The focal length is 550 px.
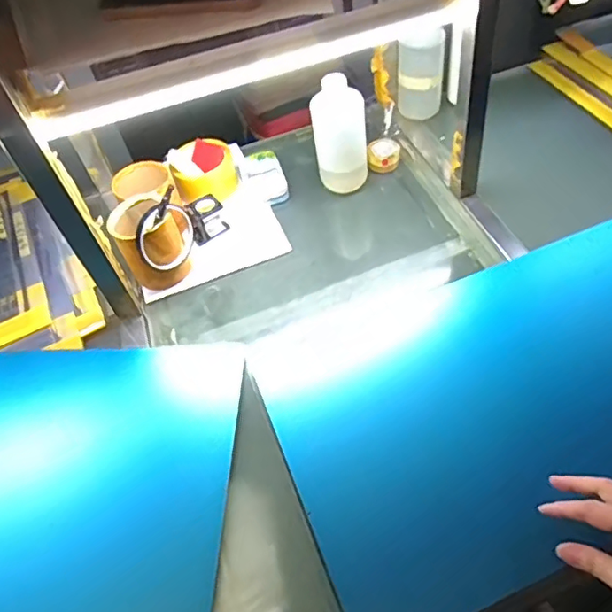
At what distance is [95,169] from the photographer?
2.970ft

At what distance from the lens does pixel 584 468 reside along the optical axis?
87.8cm

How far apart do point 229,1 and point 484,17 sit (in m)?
0.284

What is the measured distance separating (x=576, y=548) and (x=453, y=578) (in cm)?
53.4

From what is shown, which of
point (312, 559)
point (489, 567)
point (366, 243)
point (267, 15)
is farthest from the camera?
point (489, 567)

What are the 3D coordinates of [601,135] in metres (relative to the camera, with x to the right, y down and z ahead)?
(0.501, -0.288, 0.904)

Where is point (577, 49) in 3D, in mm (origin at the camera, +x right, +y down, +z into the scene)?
(535, -505, 1048)

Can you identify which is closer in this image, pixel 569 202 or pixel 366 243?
pixel 366 243

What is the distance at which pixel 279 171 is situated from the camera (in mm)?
883

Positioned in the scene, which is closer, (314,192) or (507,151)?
(314,192)

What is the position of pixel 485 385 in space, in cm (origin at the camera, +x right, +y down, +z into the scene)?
(29.5, 13.1, 88.9)

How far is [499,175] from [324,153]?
1.398 feet

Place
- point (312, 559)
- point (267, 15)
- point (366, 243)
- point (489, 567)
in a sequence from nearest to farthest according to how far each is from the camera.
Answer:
1. point (312, 559)
2. point (267, 15)
3. point (366, 243)
4. point (489, 567)

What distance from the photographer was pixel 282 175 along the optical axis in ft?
2.881

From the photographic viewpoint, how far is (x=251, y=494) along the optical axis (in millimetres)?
575

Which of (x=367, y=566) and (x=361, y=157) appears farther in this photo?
(x=367, y=566)

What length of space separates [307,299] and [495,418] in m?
0.406

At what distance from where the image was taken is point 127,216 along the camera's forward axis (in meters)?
0.747

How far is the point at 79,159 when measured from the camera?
88.1 cm

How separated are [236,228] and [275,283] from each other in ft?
0.477

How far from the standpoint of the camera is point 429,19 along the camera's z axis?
875 mm

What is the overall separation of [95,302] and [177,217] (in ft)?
0.527

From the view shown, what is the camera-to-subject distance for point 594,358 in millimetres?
822
